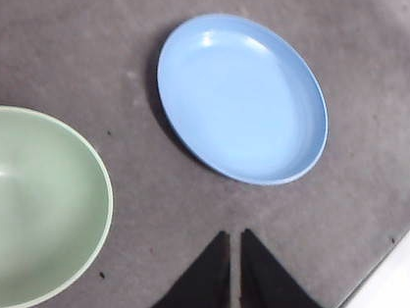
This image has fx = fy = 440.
Of the bowl @ 3,205 and the plate @ 242,97, the one farther from the camera is the plate.
From where the picture was taken, the point at 104,232 is about 320 millimeters away.
The point at 406,267 is at a depth of 487 millimeters.
The direct distance between the bowl @ 3,205 and the plate @ 242,97 works out to 254 millimeters.
Out of the point at 43,286 and the point at 313,285, the one further from the camera is the point at 313,285.
